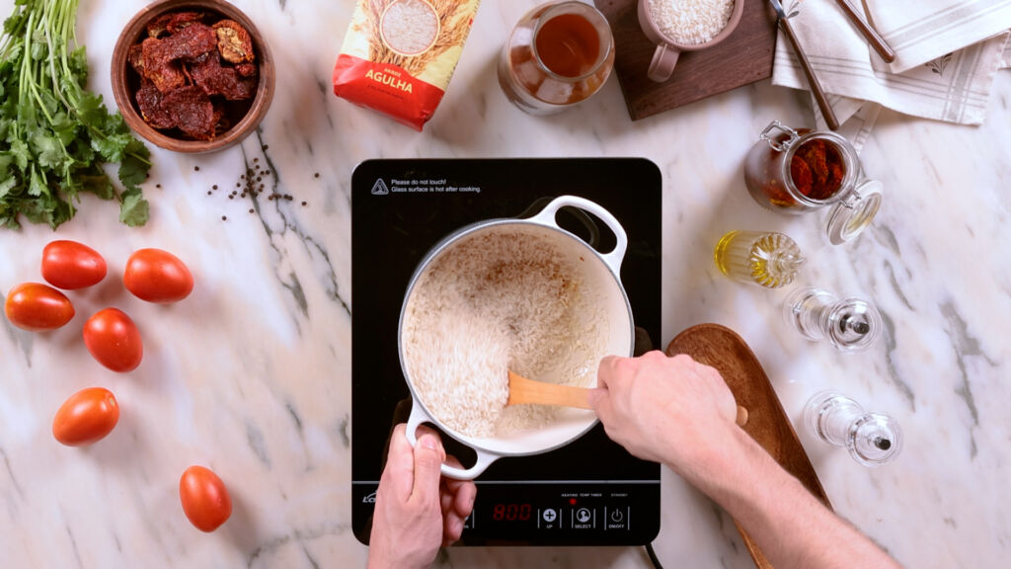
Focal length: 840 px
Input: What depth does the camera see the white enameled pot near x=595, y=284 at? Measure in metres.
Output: about 0.740 metres
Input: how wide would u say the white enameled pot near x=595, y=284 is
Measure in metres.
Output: about 0.190 metres
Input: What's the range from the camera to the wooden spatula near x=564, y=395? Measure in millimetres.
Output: about 704 millimetres
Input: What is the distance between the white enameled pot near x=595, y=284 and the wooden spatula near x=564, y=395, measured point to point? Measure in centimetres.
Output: about 10.4 centimetres
